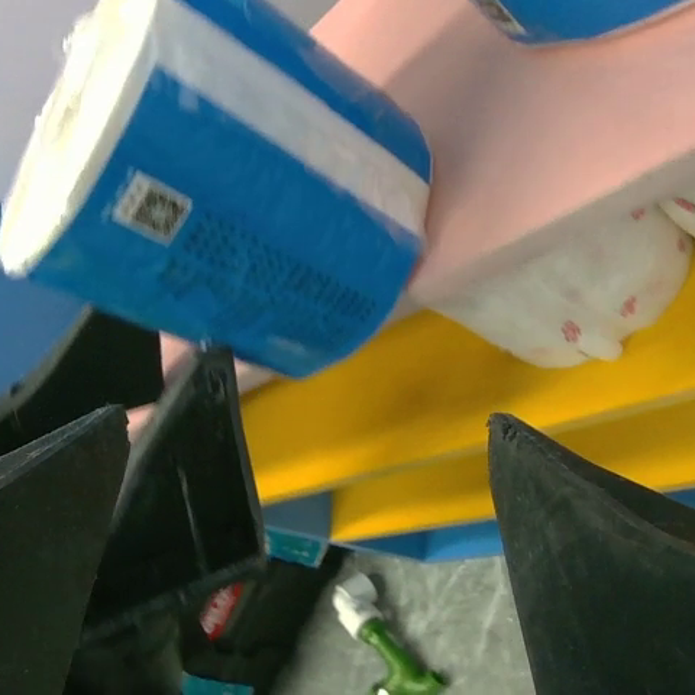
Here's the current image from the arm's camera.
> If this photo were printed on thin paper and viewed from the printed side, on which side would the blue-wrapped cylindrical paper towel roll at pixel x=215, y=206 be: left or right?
left
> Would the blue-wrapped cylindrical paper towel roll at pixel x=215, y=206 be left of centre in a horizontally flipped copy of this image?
no
